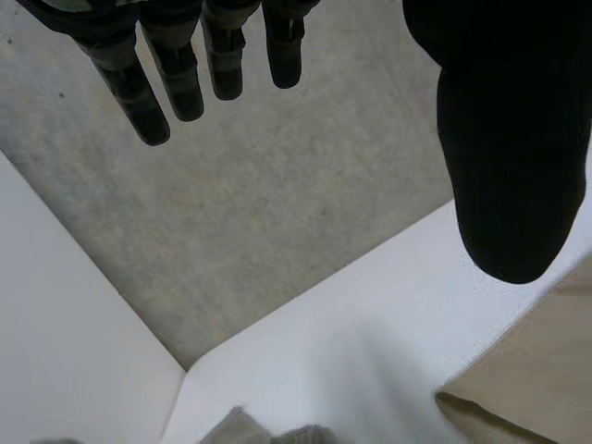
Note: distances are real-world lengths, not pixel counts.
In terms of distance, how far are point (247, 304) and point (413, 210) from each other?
0.33 meters

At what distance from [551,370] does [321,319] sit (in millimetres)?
302

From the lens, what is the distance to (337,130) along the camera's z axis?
0.57 m

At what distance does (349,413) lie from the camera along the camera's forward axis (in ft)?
1.06

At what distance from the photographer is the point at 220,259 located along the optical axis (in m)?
0.61

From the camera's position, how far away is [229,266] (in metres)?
0.61

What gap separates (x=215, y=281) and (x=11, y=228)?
292 millimetres

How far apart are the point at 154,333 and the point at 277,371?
281 mm

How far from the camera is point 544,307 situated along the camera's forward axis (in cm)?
29.0

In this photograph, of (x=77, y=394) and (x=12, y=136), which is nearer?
(x=77, y=394)

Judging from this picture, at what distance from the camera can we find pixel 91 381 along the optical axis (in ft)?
1.44

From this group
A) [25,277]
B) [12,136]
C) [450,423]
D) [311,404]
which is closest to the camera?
[450,423]

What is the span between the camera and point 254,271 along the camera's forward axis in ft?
2.02

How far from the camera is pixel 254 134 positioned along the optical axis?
22.24 inches

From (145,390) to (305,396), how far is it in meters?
0.27

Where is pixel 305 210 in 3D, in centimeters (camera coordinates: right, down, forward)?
(1.5, -2.4, 59.8)

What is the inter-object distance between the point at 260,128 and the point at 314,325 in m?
0.31

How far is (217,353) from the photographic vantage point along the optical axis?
23.83 inches

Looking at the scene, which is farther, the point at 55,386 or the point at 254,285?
the point at 254,285

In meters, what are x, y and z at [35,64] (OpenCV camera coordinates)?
(-0.378, -0.233, 0.520)

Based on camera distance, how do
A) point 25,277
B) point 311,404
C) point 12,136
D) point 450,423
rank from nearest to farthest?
1. point 450,423
2. point 311,404
3. point 25,277
4. point 12,136

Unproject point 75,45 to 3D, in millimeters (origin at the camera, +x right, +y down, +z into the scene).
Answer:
(-320, -260, 521)

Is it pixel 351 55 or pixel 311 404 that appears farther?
pixel 351 55
